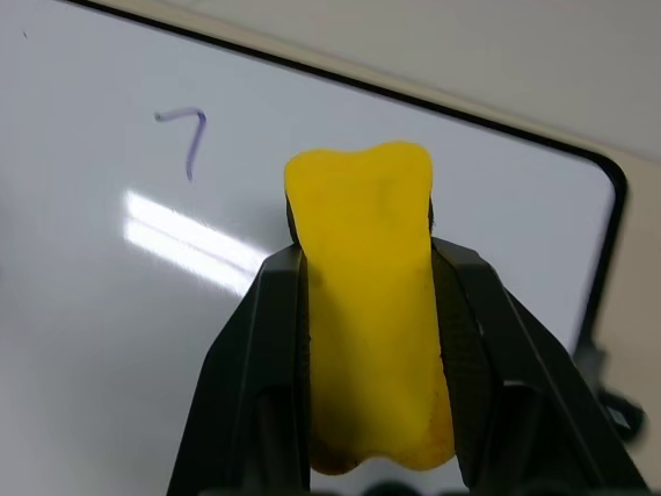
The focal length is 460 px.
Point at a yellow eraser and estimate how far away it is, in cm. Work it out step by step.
Position in the image: (367, 288)
Endpoints: (356, 152), (380, 456)
Apparent span = sqrt((380 - 356)^2 + (456 - 152)^2) = 305 px
Actual span ≈ 6.5 cm
Distance = focal length * actual span / apparent span = 460 * 6.5 / 305 = 9.8 cm
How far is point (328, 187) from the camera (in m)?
0.105
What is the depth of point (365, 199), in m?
0.103
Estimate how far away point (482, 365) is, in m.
0.066
